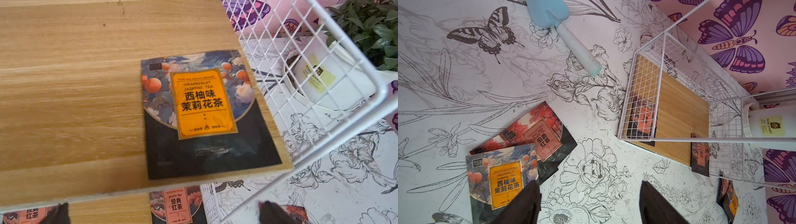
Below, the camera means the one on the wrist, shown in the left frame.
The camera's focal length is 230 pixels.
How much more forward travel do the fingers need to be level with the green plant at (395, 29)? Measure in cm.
~26.3 centimetres

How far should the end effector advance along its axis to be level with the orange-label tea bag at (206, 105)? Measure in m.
~0.073 metres

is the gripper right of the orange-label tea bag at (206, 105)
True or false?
false

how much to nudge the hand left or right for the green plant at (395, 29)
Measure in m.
0.322 metres to the right

